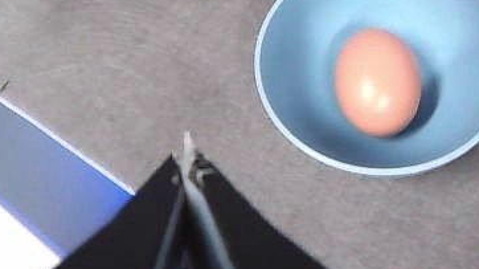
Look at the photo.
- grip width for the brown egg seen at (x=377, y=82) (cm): 4.3
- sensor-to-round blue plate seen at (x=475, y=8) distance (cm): 29.5
